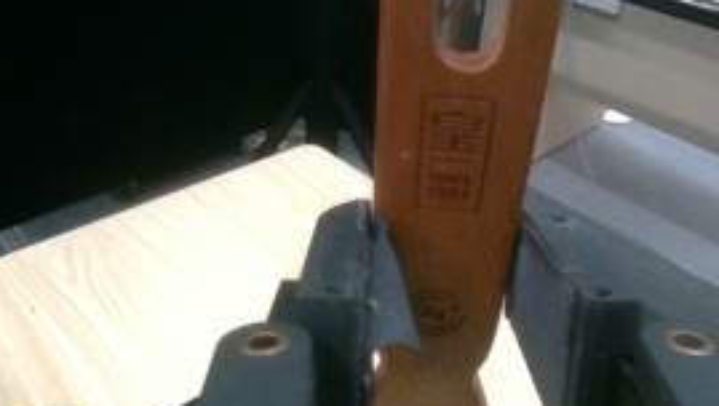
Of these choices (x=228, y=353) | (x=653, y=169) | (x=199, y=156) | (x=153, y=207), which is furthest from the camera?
(x=653, y=169)

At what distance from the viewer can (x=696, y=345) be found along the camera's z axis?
0.222ft

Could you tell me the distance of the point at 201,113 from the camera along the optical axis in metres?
1.483

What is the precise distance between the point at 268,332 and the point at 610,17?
1635 millimetres

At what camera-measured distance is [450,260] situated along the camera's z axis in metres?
0.097

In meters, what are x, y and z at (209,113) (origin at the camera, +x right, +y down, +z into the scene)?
(-0.378, -0.227, 1.499)

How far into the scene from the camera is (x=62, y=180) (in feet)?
4.376

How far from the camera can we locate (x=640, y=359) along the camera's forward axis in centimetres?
6.7

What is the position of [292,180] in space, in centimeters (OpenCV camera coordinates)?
(-8.2, -2.8, 73.1)

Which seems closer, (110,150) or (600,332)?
(600,332)

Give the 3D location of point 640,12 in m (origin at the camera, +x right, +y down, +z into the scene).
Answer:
(0.702, -0.478, 1.418)

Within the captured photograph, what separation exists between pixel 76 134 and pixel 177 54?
286mm

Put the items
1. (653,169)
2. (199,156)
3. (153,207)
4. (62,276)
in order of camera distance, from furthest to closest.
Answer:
(653,169)
(199,156)
(153,207)
(62,276)

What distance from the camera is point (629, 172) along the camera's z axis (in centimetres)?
189.1

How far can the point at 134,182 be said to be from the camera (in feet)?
4.795

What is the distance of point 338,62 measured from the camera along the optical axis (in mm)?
1601

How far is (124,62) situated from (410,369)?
1.333m

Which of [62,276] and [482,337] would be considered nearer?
[482,337]

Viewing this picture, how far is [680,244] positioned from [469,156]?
69.47 inches

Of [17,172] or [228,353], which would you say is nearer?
[228,353]

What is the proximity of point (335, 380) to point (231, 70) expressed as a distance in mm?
1476

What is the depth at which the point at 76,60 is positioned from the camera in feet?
4.018

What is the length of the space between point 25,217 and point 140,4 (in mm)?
538
